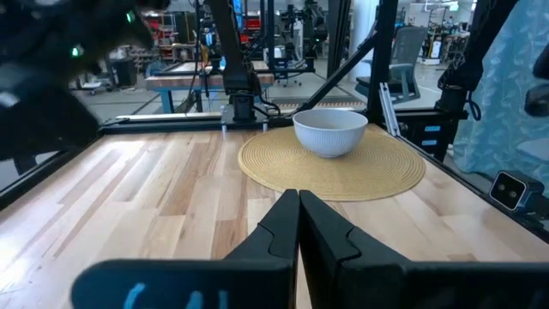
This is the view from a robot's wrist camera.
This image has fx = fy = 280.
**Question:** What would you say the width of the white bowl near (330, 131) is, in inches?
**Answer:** I'd estimate 5.2 inches.

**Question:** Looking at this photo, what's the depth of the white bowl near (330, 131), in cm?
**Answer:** Close to 51.3 centimetres.

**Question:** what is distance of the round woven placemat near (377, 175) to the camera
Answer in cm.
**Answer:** Depth: 50.7 centimetres.

